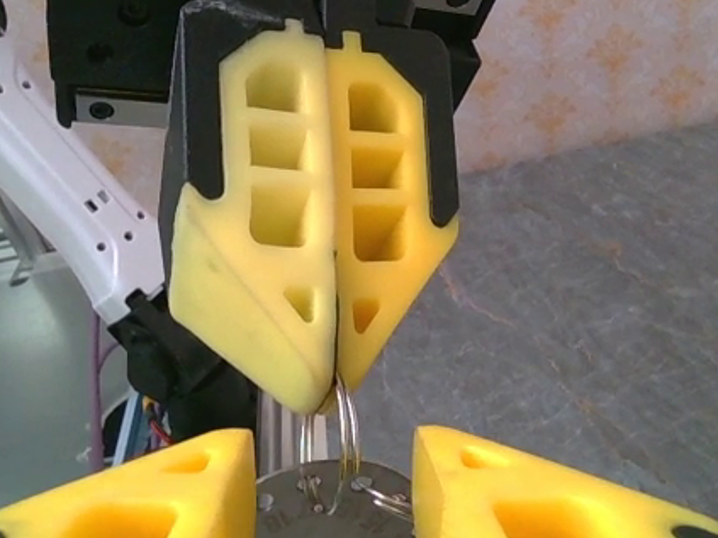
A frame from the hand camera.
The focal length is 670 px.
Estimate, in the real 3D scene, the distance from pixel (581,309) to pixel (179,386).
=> 32.3 centimeters
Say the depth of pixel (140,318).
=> 41.2 centimeters
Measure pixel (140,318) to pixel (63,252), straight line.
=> 6.6 centimeters
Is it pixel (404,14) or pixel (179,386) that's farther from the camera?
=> pixel (179,386)
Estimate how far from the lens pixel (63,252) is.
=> 41.4 centimeters
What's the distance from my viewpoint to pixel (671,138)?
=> 71.8 centimeters
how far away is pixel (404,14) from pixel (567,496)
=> 9.2 centimeters
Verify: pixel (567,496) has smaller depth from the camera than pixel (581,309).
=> yes
